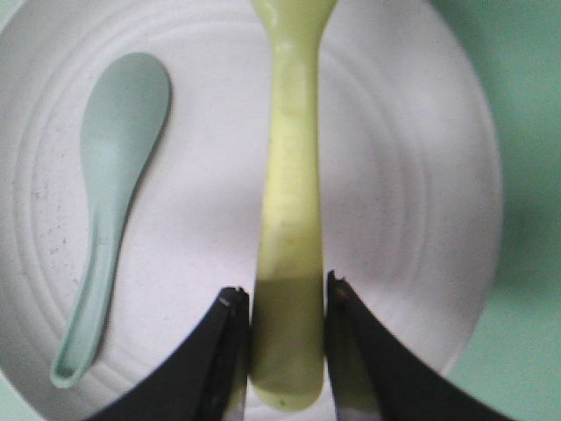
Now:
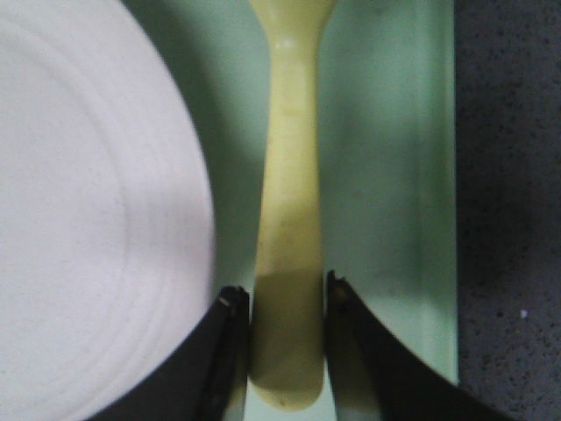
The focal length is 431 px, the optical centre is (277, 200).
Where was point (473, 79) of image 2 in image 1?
out of view
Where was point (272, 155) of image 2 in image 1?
moved
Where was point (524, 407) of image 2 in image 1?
out of view
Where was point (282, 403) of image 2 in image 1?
moved
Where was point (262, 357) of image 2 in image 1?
moved
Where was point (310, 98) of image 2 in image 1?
moved
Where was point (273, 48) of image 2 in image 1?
moved
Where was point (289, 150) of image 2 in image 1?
moved
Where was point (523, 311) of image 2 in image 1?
out of view
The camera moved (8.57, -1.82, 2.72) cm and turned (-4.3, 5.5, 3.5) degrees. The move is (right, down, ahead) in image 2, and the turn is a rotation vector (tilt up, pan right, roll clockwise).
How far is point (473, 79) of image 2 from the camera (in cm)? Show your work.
In image 1: out of view, so can't triangulate
Depth by eye ≈ 15.6 cm
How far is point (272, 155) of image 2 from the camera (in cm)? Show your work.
In image 1: it moved, so can't triangulate
Depth by eye ≈ 11.1 cm
